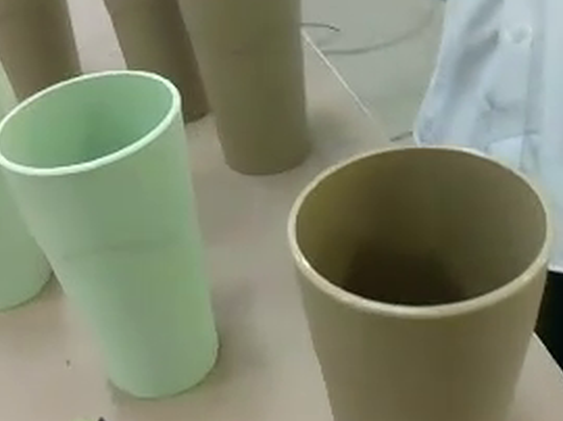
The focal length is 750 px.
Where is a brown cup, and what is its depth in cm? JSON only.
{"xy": [418, 242], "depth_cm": 28.8}
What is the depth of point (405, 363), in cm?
22.3
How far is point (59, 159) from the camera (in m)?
0.370
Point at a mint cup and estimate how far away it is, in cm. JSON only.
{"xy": [107, 169], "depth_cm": 29.9}
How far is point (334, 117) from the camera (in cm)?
60.7
